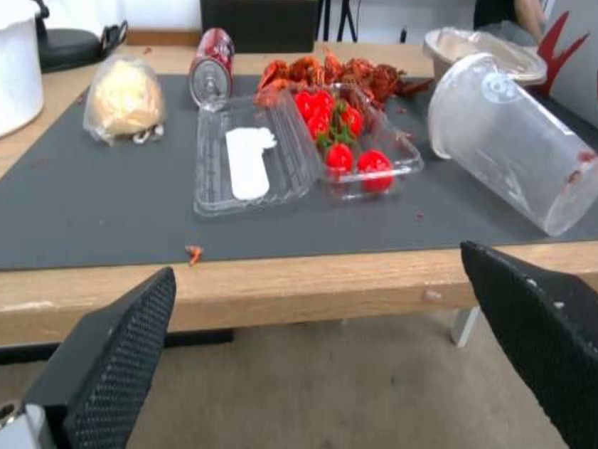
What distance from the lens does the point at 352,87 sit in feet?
1.54

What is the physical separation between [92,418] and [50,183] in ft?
1.04

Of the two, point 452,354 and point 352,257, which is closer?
point 352,257

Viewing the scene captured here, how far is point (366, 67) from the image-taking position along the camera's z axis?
0.56 m

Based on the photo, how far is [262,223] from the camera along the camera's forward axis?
0.29 meters

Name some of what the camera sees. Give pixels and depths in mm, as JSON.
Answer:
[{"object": "cup", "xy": [515, 147], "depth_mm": 308}]

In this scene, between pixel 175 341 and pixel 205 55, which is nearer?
pixel 205 55

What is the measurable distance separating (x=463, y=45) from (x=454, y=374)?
87.4cm

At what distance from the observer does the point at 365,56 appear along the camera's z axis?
2.447 feet

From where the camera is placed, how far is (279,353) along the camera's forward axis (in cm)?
116.2

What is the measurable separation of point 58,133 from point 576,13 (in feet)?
2.36

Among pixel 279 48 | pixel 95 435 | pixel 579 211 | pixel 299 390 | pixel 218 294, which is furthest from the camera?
pixel 299 390

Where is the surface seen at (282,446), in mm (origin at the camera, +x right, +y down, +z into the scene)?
(-46, 457, 932)

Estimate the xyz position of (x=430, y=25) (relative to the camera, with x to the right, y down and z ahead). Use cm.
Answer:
(107.7, -122.6, 289.5)

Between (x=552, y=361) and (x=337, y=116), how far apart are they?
33.9cm

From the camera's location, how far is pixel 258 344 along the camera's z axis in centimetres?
118.3

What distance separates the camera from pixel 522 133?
306mm

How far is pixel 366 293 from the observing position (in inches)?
9.75
